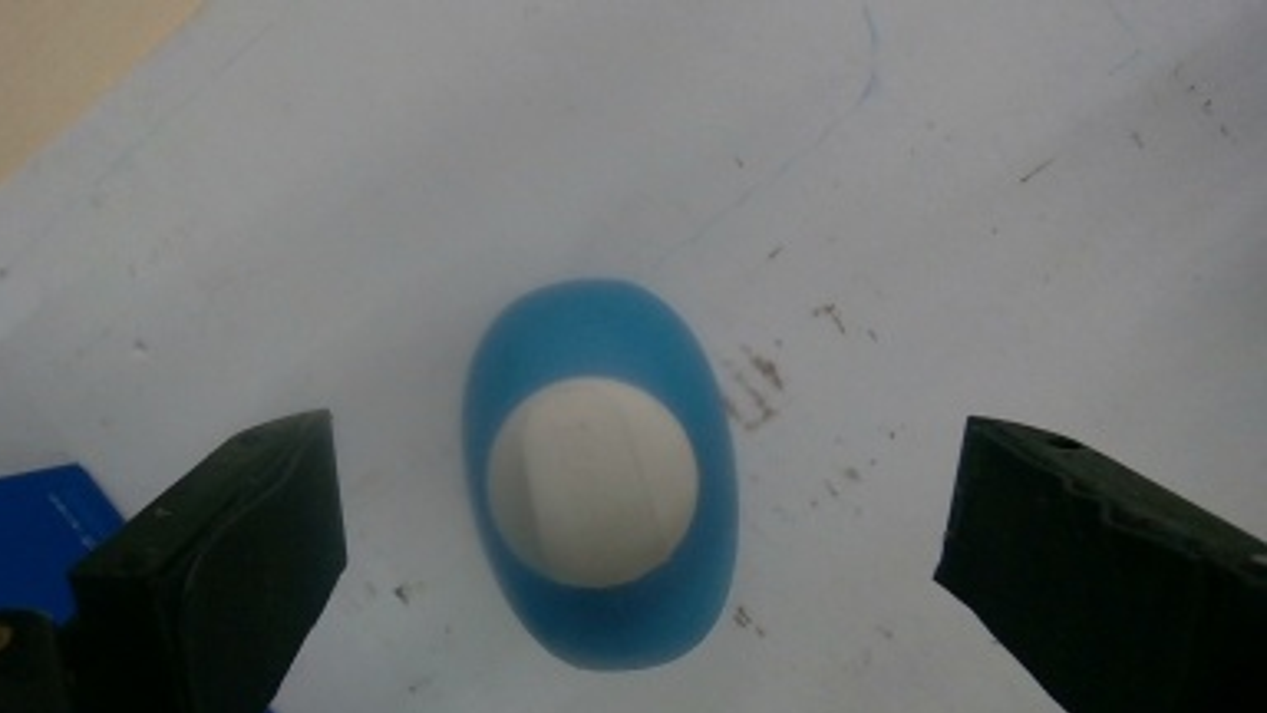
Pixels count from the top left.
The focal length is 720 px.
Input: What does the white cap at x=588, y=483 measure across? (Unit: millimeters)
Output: roughly 32 mm
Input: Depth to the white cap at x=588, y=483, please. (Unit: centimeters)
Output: roughly 10.9 cm
